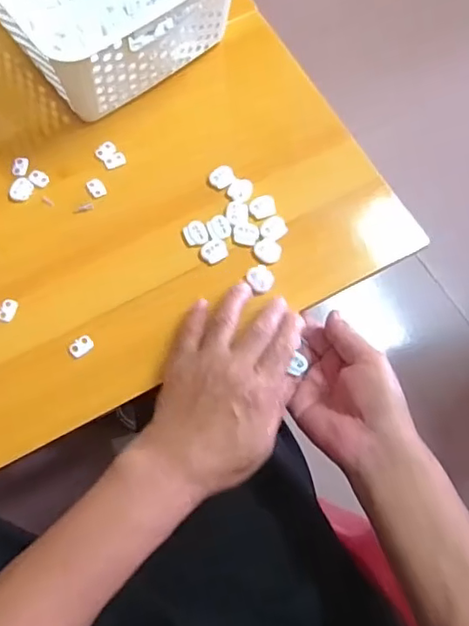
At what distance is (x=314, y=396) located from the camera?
0.484 metres

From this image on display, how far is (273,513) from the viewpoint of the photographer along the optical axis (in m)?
0.498

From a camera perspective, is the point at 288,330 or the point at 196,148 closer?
the point at 288,330

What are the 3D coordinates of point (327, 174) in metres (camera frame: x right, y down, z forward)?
(0.080, -0.128, 0.511)

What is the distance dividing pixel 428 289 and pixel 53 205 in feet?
2.554

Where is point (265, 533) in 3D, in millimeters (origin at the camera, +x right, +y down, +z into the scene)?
(21, 175, 491)

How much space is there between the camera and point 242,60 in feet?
1.779

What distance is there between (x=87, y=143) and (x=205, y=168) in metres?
0.115

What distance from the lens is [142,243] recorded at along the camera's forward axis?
0.493m

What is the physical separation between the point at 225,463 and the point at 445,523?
149 mm

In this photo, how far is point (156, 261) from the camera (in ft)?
1.609

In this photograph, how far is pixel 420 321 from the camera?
1.102m

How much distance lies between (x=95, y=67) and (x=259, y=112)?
16.3cm

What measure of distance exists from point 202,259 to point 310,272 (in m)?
0.093

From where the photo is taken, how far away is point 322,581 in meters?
0.495

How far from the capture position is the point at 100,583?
374 millimetres

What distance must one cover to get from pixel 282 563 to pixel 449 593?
13.3 centimetres

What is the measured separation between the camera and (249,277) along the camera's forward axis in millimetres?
485

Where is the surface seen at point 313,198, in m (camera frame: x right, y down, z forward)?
(0.067, -0.106, 0.508)
